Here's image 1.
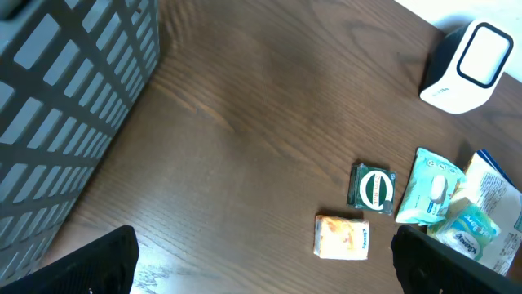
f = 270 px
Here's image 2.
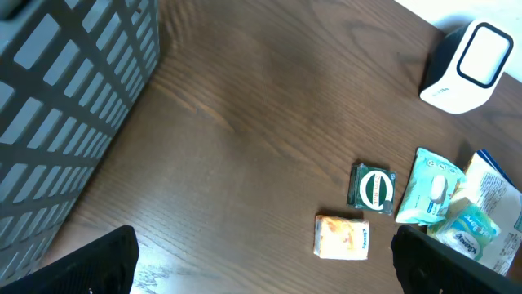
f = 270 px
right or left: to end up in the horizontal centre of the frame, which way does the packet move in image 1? Left.
